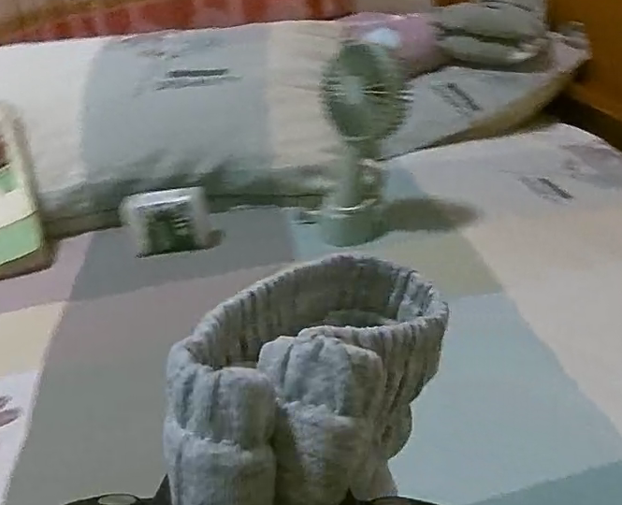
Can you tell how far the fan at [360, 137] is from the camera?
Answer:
69.7 cm
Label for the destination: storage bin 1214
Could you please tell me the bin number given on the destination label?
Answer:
The bin number on the label is 1214.
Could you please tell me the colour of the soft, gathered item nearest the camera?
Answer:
It is light grey.
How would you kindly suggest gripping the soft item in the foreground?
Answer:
Gently pinch one padded edge.
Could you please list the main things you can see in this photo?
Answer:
I can see a padded fabric band, a small fan, a little box-like item and pillows on a bed.
